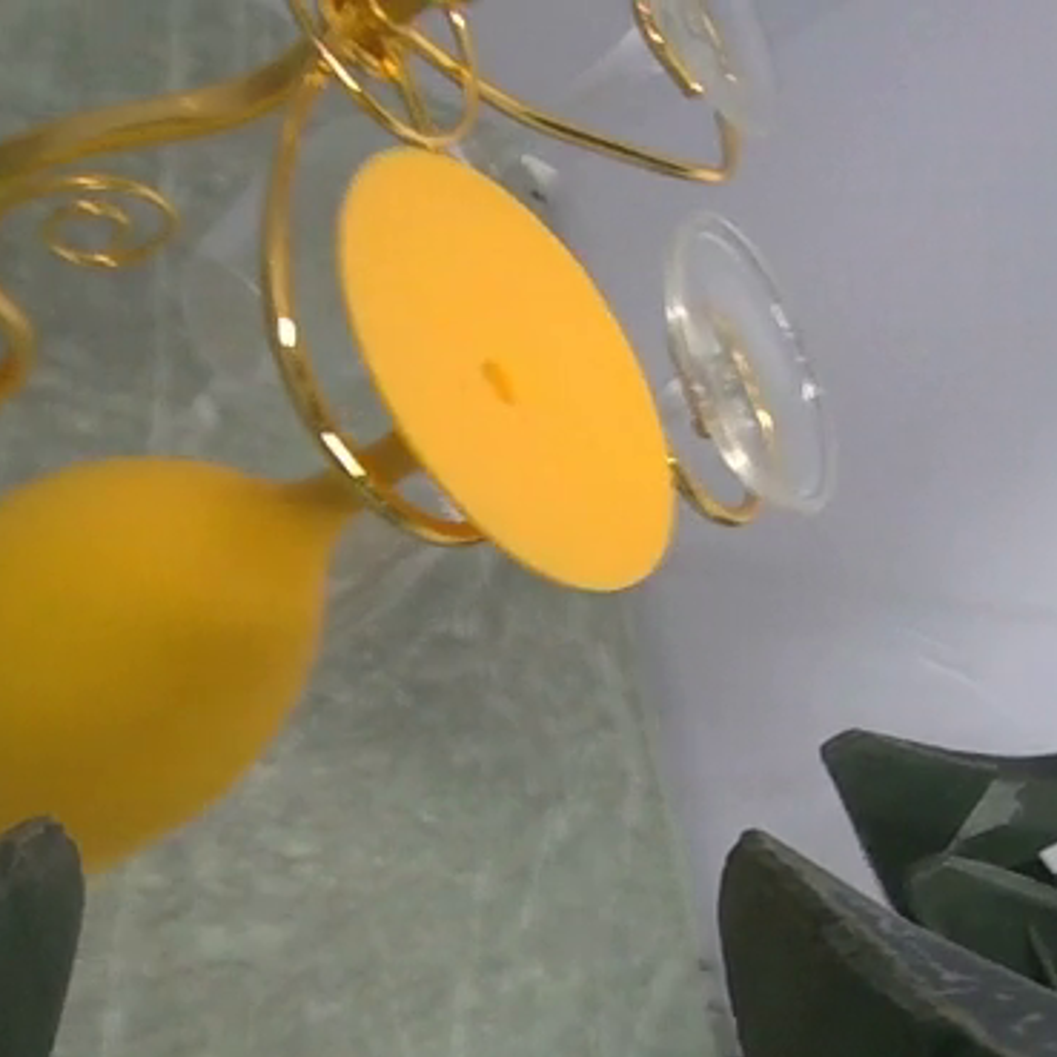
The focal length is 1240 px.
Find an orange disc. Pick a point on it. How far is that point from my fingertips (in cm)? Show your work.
Where the fingertips would meet: at (395, 837), depth ≈ 14.9 cm
Orange disc: at (496, 348), depth ≈ 19.0 cm
Forward = object depth - fingertip depth = 19.0 - 14.9 = 4.1 cm
Right of the fingertips ≈ 1.4 cm
Down from the fingertips ≈ -7.0 cm
Total distance = sqrt(forward^2 + right^2 + down^2) = sqrt(4.1^2 + 1.4^2 + (-7.0)^2) = 8.2 cm
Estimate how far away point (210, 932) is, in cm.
55.1
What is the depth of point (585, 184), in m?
0.97
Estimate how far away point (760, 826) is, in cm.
89.4
